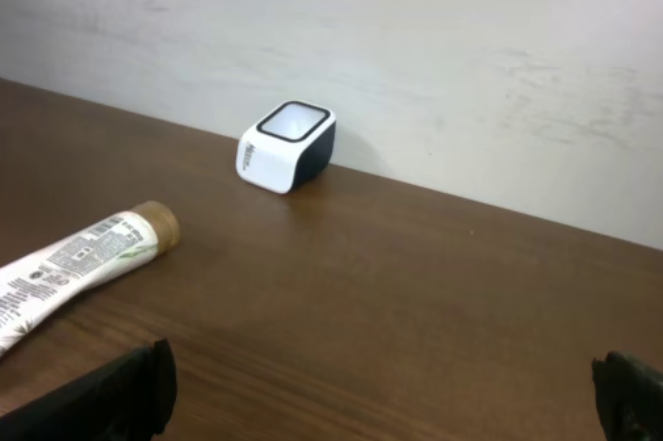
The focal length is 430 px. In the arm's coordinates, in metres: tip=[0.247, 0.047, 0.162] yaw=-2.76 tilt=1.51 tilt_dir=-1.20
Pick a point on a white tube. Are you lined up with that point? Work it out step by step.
White tube: pixel (13, 297)
Where the gripper would land if lowered vertically: below the picture
Gap right in the picture ≈ -0.219 m
Gap up in the picture ≈ 0.149 m
Picture right, in the arm's axes = (cos(yaw), sin(yaw)) = (cos(-2.76), sin(-2.76)) = (-0.928, -0.372)
Picture up, in the arm's axes = (-sin(yaw), cos(yaw)) = (0.372, -0.928)
Move = gap right × picture right + gap up × picture up = -0.219 × (-0.928, -0.372) + 0.149 × (0.372, -0.928) = (0.259, -0.057) m
Target = tip + move = (0.247, 0.047) + (0.259, -0.057) = (0.506, -0.010) m
Distance to move = √(0.259² + (-0.057)²) = 0.265 m
Lined up (within 0.02 m)? 0.265 ≥ 0.02, so no
